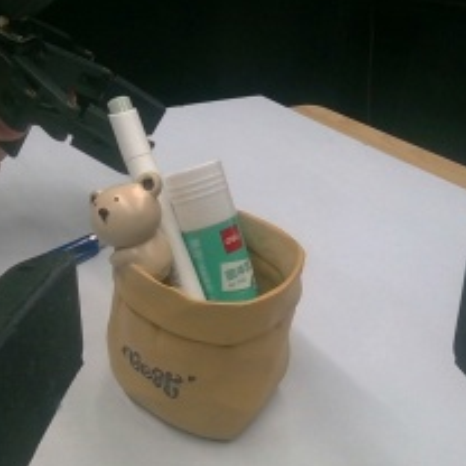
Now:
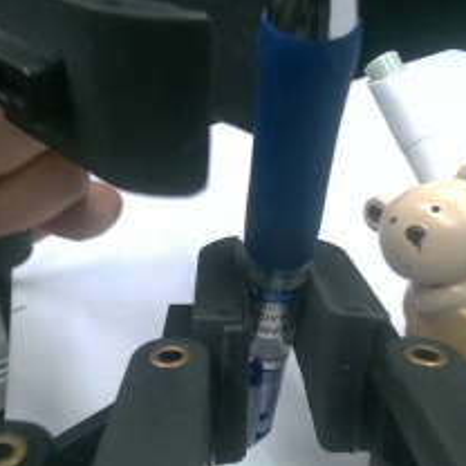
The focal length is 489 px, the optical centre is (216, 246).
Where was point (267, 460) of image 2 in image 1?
hidden
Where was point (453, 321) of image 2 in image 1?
[127, 271]
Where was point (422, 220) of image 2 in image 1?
[107, 205]
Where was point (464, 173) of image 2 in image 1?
[140, 179]
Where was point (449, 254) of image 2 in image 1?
[121, 227]
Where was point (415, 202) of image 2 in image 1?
[108, 193]
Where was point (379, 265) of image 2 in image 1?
hidden
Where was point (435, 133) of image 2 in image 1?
[146, 154]
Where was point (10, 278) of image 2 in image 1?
out of view
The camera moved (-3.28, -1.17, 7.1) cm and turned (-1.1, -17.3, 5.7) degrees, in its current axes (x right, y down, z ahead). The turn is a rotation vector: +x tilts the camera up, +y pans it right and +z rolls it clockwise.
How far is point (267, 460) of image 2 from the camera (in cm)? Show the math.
Same point in image 1: hidden, so can't triangulate
Depth by eye ≈ 17.7 cm
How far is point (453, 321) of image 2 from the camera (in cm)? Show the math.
Same point in image 1: (127, 271)
Lens distortion: small
With the camera's turn undone = (127, 271) rotated by (1.1, 17.3, -5.7) degrees = (278, 263)
Disparity in x = 278 − 453 = -175 px
Pixels from centre = 278 − 216 = 62 px
Depth = (focal length × move right − pixels from centre × move ahead) / disparity = (489 × (-3.28) − 62 × 7.1) / (-175) = (-1603.92 − 440.2) / (-175) = -2044.12 / (-175) = 11.7 cm
